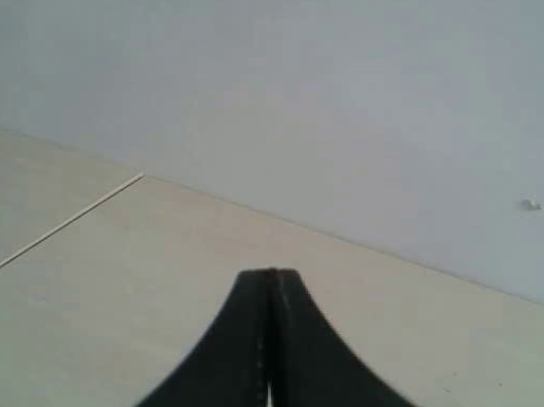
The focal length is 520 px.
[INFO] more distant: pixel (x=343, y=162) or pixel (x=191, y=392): pixel (x=343, y=162)
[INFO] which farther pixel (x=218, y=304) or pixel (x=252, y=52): pixel (x=252, y=52)
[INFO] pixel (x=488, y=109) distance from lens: 592 mm
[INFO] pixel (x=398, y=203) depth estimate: 677 mm
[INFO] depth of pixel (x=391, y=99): 619 mm
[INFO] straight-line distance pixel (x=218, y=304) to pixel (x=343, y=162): 252 mm
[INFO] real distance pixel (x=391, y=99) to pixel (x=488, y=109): 108 mm
